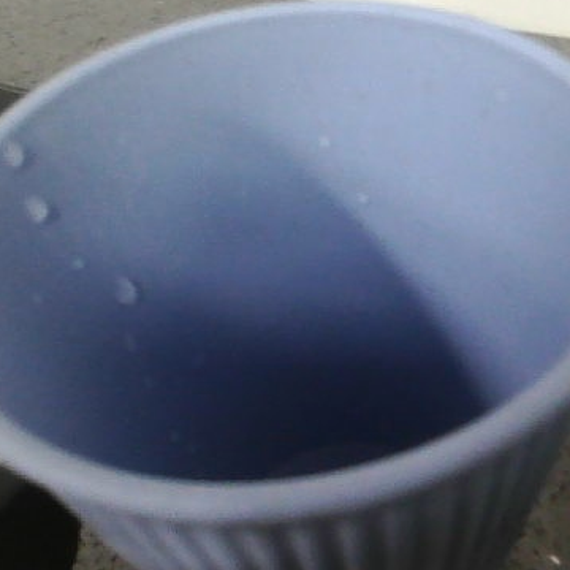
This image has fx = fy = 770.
Looking at the gripper, is the light blue ribbed cup off to its left or its right?
left
Is the light blue ribbed cup higher or lower than the gripper's aim point in the wrist camera, and by what distance?
up 2.0cm
